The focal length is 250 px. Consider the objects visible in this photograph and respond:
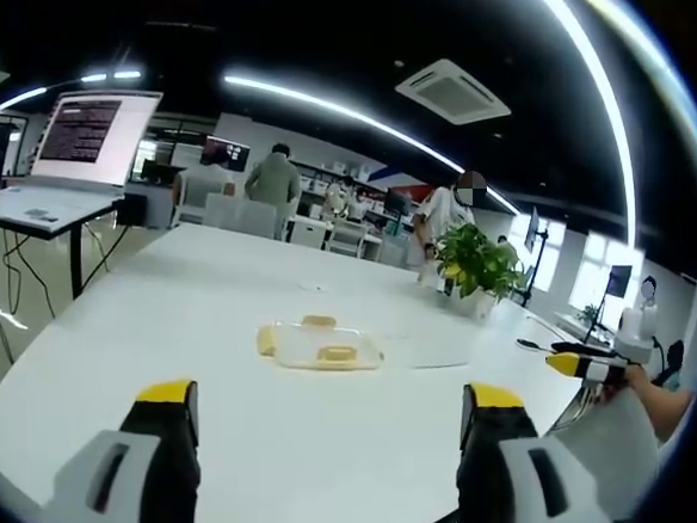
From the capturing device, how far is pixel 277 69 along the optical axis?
2723 mm

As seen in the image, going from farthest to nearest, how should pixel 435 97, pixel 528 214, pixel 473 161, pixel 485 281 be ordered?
1. pixel 528 214
2. pixel 473 161
3. pixel 435 97
4. pixel 485 281

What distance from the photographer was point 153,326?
27.0cm

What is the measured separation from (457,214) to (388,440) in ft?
5.723

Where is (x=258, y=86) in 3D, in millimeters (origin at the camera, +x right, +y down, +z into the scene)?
(-1384, -2834, 3146)

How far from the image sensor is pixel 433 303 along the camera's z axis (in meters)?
0.901

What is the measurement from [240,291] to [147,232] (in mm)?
4237

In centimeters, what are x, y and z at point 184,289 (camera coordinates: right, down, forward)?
(-31.8, 5.3, 41.4)

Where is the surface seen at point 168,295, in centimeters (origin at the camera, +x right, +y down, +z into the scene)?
(-32.1, 5.9, 36.6)

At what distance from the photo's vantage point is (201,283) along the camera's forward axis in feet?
1.521

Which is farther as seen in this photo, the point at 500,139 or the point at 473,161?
the point at 473,161

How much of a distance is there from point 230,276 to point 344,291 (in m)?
0.319

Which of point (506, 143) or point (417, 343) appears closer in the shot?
point (417, 343)

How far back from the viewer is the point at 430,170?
18.134ft

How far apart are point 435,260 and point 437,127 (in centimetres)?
316.5

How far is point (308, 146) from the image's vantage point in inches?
203.56

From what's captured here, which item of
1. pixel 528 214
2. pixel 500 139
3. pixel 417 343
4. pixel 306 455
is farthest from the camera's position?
pixel 528 214

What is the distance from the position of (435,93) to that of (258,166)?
208.3 cm

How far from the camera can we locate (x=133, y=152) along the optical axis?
33.4 centimetres

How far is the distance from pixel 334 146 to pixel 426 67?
3839 millimetres

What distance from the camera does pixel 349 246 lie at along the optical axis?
3.323 m

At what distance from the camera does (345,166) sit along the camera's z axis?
5.578 m

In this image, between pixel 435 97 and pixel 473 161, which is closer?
pixel 435 97
